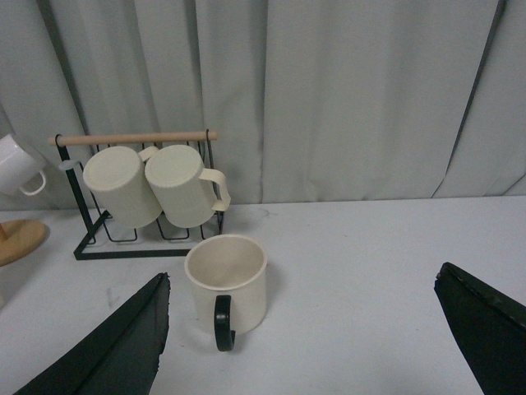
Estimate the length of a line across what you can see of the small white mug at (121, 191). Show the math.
Actual size ≈ 11.3 cm
Edge pixels: (119, 146), (124, 224)
Size in pixels = sqrt((124 - 119)^2 + (224 - 146)^2) = 78 px
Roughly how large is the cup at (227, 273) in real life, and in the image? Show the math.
Actual size ≈ 11.9 cm
Edge pixels: (217, 235), (244, 332)
Size in pixels = sqrt((244 - 217)^2 + (332 - 235)^2) = 101 px
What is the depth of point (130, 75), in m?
0.48
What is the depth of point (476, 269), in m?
0.47
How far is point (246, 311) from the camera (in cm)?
36.5
